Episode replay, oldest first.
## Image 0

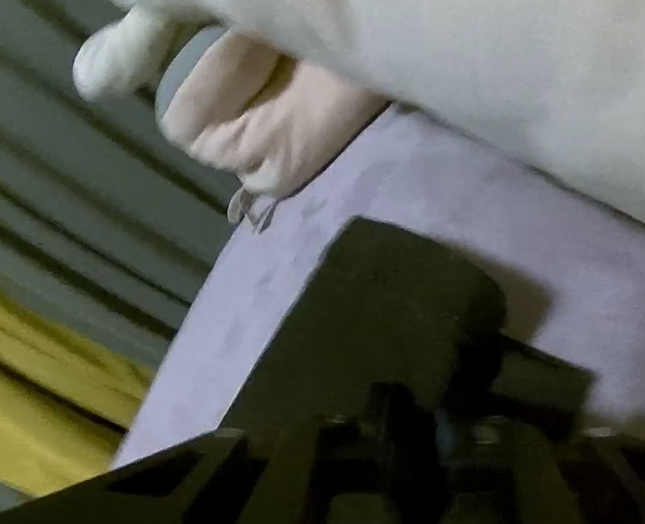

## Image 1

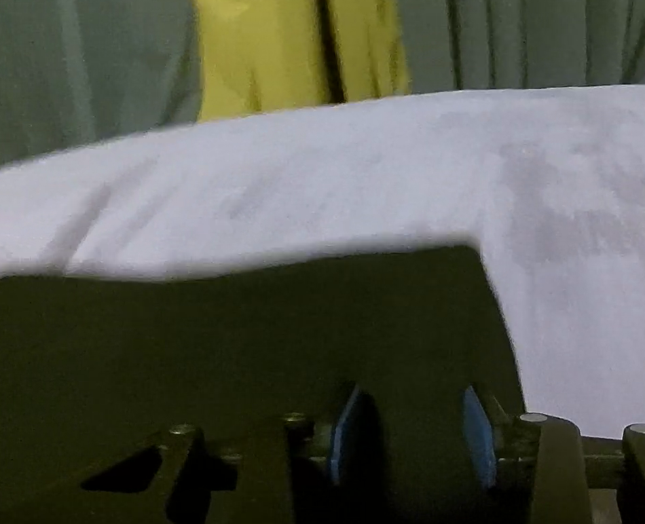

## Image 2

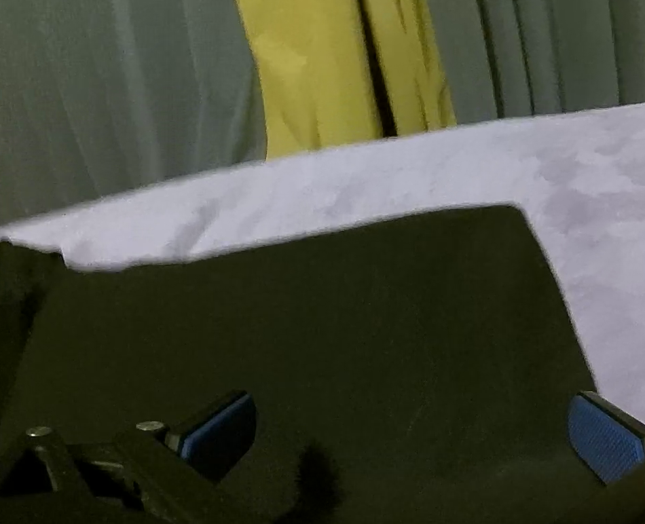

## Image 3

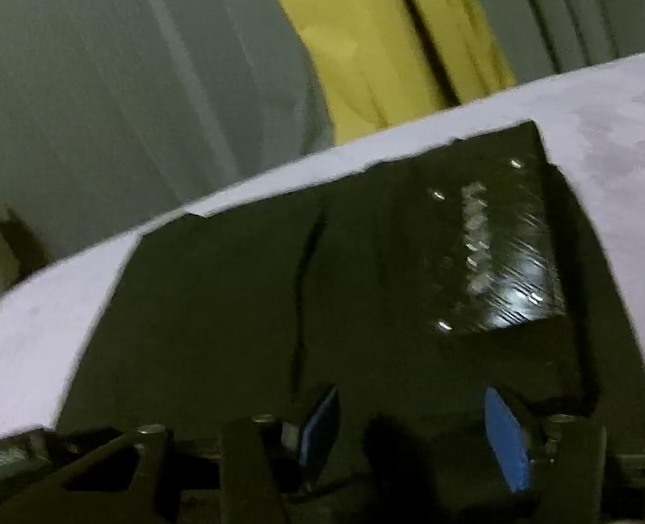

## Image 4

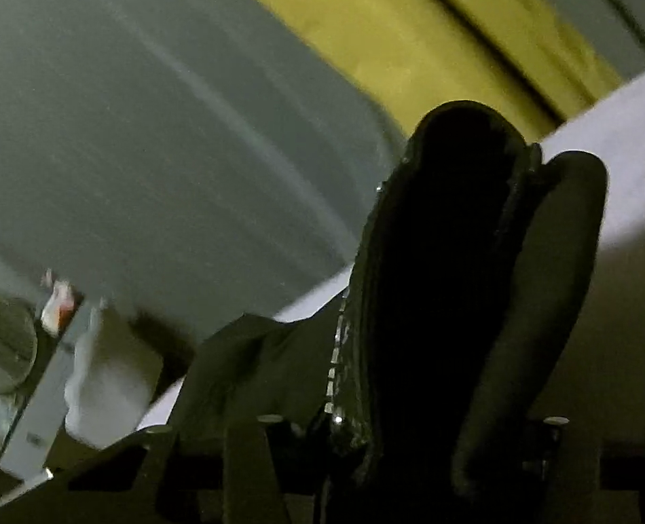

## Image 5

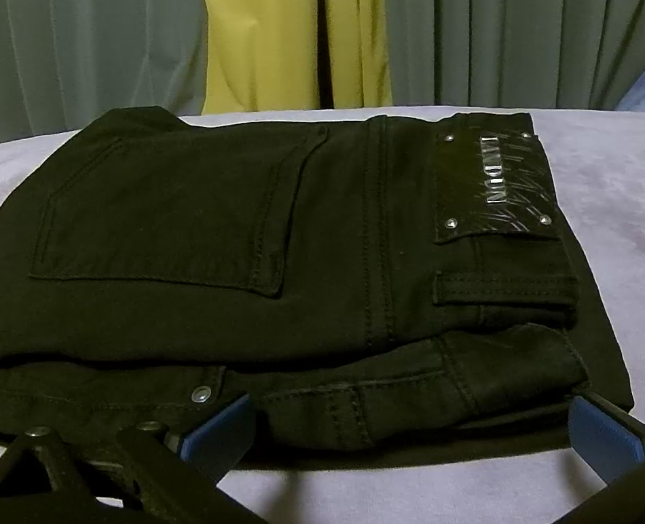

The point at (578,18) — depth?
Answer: around 95.8 centimetres
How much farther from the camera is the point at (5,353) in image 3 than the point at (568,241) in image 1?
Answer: 33.1 centimetres
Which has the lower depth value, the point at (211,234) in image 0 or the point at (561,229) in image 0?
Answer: the point at (561,229) in image 0
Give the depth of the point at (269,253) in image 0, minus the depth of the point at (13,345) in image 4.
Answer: -140.3 centimetres
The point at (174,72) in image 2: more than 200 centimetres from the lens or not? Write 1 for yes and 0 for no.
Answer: 0
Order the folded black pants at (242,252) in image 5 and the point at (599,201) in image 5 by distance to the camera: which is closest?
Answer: the folded black pants at (242,252) in image 5
